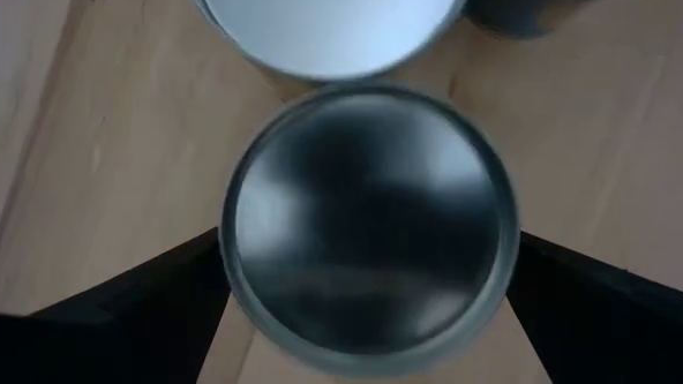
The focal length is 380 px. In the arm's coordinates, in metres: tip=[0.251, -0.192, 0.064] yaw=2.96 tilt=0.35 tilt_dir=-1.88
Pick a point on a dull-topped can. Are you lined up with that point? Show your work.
Dull-topped can: pixel (369, 228)
Where the gripper would land: (371, 245)
Error right in the picture ≈ -0.005 m
Error up in the picture ≈ 0.009 m
Picture right, in the arm's axes = (cos(yaw), sin(yaw)) = (cos(2.96), sin(2.96)) = (-0.984, 0.181)
Picture up, in the arm's axes = (-sin(yaw), cos(yaw)) = (-0.181, -0.984)
Move = error right × picture right + error up × picture up = -0.005 × (-0.984, 0.181) + 0.009 × (-0.181, -0.984) = (0.003, -0.010) m
New position = tip + move = (0.251, -0.192) + (0.003, -0.010) = (0.254, -0.202) m
Length of the move = √(0.003² + (-0.010)²) = 0.010 m
Lined up (within 0.02 m)? 0.010 < 0.02, so yes
